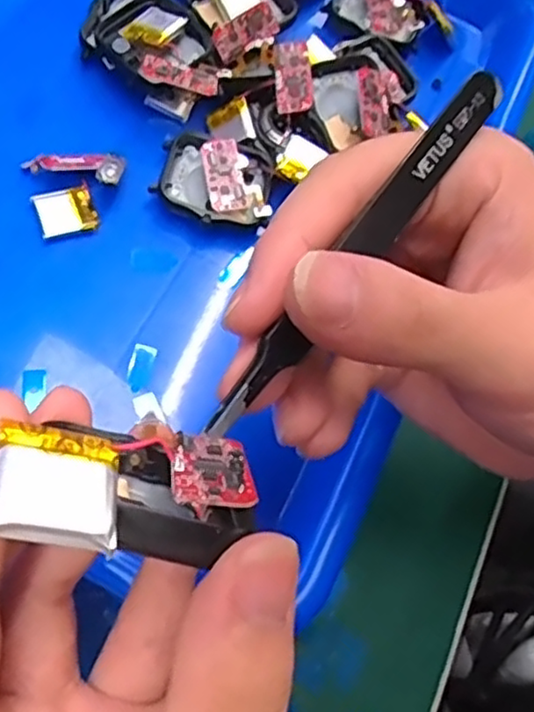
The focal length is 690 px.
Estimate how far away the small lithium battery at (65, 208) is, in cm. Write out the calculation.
Endpoints: (38, 220), (95, 207)
Actual size: about 2.2 cm
Apparent size = sqrt((95 - 38)^2 + (220 - 207)^2) = 58 px
Depth = focal length * actual size / apparent size = 690 * 2.2 / 58 = 26.2 cm
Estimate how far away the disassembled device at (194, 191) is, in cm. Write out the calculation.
Endpoints: (149, 188), (270, 188)
Actual size: about 4.8 cm
Apparent size = 270 - 149 = 121 px
Depth = focal length * actual size / apparent size = 690 * 4.8 / 121 = 27.4 cm
